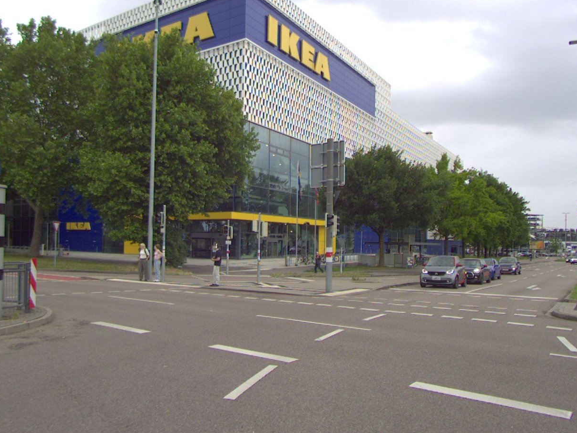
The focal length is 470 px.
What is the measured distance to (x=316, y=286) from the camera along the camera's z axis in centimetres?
2084

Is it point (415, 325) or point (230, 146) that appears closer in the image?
point (415, 325)

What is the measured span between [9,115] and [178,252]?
52.7 ft

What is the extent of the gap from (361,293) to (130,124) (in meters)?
21.5

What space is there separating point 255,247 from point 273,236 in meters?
35.7

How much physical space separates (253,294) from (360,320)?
18.8 feet

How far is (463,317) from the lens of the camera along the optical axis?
37.2 feet

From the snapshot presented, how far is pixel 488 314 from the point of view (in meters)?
12.1

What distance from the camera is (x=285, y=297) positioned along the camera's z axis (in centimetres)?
1471

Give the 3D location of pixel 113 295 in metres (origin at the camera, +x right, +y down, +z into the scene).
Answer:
(-5.14, 2.24, 13.27)

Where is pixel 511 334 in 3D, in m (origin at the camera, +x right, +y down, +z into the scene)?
(4.11, 2.11, 9.08)

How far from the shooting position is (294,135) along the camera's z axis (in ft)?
204

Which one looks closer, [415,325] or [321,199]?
[415,325]

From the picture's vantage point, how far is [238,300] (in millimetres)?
13354

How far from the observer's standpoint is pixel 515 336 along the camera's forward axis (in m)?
8.85

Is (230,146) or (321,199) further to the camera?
(321,199)

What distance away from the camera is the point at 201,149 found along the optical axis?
1207 inches

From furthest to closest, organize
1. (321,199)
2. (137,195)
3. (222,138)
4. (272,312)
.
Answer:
(321,199), (222,138), (137,195), (272,312)

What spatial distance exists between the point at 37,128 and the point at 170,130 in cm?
1464

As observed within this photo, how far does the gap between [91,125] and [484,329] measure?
39.6 meters

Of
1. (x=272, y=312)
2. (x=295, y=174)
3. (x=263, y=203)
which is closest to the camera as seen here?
(x=272, y=312)

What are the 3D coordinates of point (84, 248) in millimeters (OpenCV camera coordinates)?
(-29857, 4486, 65930)

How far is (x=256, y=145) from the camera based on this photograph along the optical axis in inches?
1469
